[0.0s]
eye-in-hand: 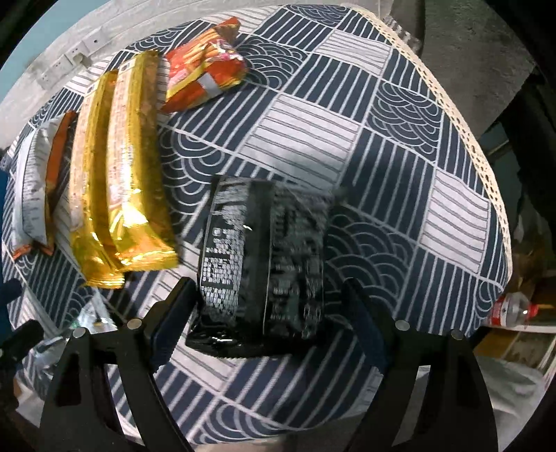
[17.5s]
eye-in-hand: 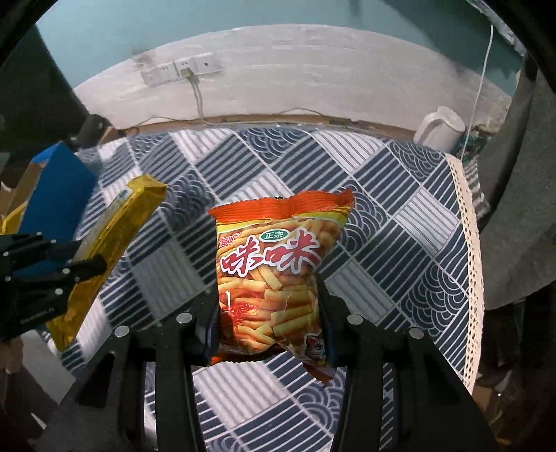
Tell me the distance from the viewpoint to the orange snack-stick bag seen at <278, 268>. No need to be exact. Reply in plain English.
9 cm or so.
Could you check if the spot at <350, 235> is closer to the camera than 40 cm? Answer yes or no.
yes
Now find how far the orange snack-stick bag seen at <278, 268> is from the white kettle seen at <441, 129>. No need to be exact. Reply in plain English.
About 74 cm, straight-line.
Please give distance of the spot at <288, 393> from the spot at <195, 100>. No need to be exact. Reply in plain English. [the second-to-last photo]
Roughly 22 cm in a straight line.
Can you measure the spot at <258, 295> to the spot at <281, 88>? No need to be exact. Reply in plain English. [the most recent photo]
Around 78 cm, point to point.
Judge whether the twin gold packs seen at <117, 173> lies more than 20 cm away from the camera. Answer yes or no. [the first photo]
no
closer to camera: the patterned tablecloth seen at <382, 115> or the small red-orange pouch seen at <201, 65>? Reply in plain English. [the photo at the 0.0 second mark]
The small red-orange pouch.
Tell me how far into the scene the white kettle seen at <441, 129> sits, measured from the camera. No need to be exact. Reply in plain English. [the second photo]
47 cm.
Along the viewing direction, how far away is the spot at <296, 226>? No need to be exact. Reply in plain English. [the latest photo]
9 cm, roughly.
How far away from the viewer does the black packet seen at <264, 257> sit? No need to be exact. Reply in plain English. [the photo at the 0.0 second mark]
10 cm or so.
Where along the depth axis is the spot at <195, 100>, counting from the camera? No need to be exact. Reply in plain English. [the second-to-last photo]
It's about 15 cm away.
